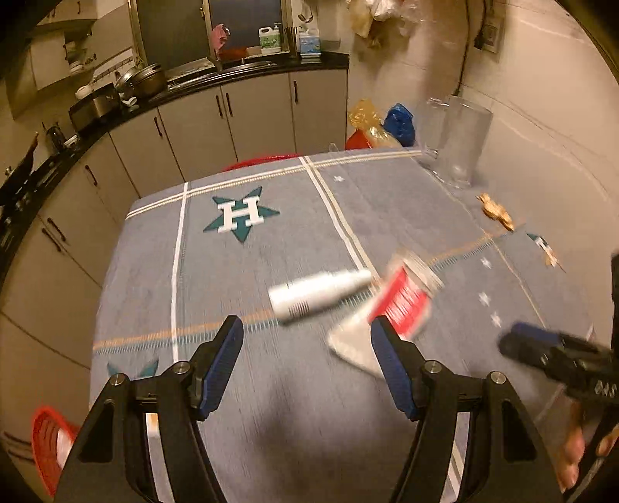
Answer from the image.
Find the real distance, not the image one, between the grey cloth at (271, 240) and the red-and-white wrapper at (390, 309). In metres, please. 0.160
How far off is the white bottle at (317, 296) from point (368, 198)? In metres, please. 0.182
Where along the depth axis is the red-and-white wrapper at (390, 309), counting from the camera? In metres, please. 0.185
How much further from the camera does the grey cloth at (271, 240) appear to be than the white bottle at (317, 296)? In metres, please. 0.075
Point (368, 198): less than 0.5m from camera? yes
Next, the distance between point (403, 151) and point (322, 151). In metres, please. 1.106
